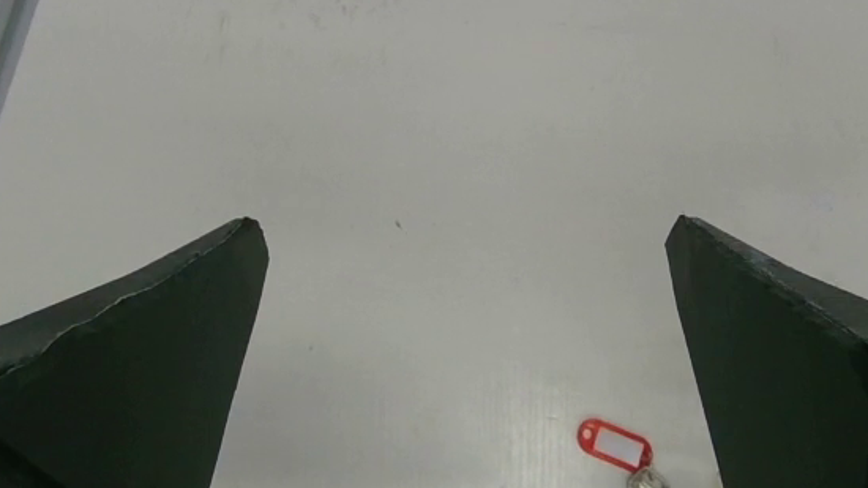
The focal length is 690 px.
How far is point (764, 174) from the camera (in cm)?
51.5
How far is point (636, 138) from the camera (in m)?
0.519
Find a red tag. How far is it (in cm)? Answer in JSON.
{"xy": [609, 442], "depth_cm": 43.2}
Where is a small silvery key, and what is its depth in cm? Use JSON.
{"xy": [647, 485], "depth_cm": 42.3}
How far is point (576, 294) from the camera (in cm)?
46.8
